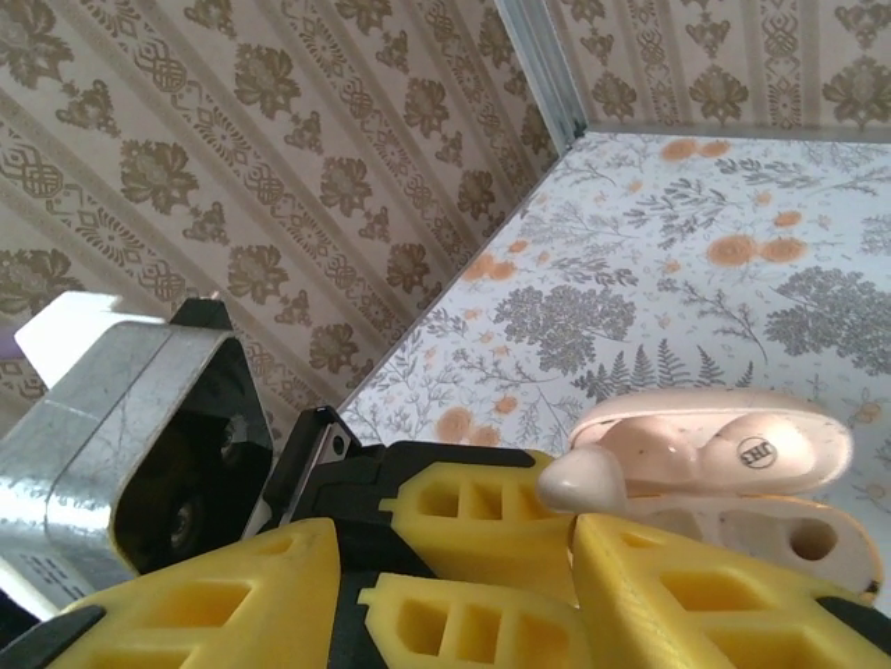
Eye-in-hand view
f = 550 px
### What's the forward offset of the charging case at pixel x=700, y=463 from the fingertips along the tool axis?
0.020 m.

